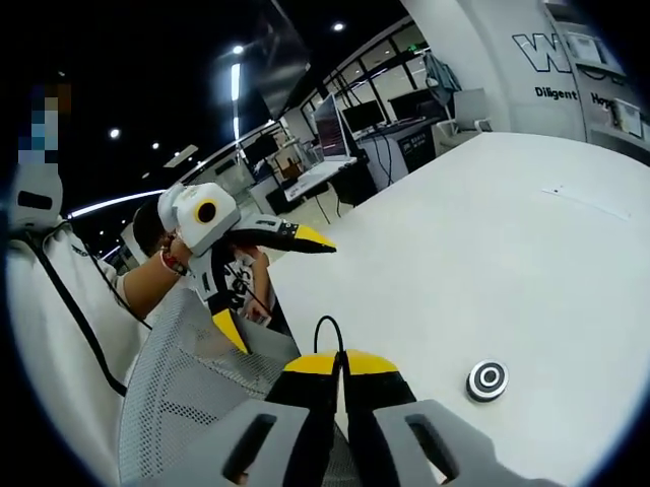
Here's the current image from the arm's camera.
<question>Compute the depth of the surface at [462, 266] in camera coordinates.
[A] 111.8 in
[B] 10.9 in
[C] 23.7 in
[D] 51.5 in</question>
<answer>B</answer>
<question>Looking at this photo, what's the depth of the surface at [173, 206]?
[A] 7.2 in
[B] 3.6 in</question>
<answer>A</answer>
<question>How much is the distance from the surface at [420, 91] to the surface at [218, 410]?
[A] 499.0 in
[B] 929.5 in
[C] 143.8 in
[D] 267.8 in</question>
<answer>C</answer>
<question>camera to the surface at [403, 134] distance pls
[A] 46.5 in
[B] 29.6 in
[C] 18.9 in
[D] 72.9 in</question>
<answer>D</answer>
